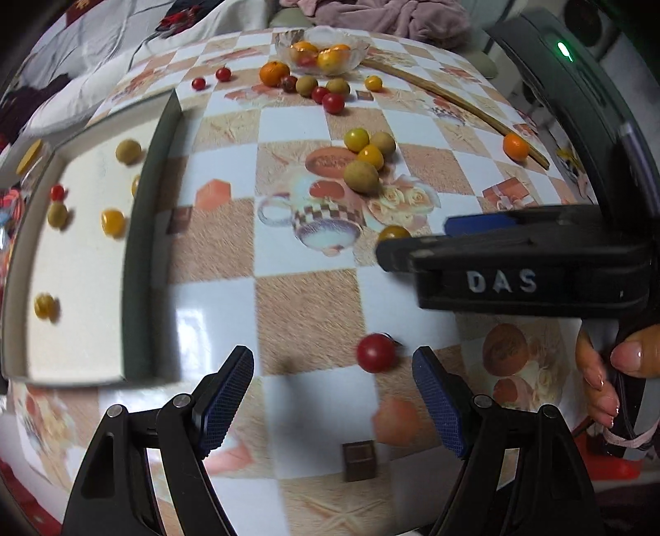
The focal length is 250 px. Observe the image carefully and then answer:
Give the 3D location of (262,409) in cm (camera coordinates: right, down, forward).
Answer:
(-4.1, 7.4, 13.0)

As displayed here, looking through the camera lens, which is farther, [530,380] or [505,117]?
[505,117]

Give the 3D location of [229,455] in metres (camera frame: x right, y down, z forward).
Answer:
(-0.060, 0.103, 0.116)

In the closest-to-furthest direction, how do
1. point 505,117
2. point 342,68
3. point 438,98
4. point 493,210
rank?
1. point 493,210
2. point 342,68
3. point 438,98
4. point 505,117

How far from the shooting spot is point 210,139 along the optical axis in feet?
0.642

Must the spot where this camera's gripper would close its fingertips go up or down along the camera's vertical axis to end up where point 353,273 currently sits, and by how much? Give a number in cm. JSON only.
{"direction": "up", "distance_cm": 4.0}

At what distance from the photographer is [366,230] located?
178 mm

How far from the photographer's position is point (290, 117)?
0.214 meters

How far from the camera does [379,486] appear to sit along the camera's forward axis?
11.6 cm

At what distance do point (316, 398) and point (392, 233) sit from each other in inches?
4.43

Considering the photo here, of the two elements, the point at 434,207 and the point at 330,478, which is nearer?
the point at 330,478

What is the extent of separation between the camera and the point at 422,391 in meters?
0.098

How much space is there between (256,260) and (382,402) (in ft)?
0.391

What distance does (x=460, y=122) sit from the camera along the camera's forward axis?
256mm

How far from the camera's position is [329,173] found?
7.59 inches

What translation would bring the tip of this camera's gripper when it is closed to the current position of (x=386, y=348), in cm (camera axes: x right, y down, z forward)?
(3.0, 0.2, 0.4)

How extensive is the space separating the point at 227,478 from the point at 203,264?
5.51 inches

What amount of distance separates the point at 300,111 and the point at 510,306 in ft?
0.844

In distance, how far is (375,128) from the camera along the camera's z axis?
8.72 inches

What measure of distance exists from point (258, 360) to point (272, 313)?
30mm

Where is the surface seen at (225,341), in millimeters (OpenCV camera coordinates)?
(-65, 36, 142)

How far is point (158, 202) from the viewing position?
168 mm

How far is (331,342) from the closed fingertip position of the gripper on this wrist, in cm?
1.9

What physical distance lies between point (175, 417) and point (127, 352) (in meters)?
0.073

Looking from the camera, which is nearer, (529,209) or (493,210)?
(529,209)

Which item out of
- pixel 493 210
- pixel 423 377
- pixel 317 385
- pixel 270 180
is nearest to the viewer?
pixel 423 377

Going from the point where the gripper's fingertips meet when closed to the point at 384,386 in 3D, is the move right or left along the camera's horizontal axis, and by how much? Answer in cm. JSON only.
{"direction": "right", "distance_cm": 3.2}
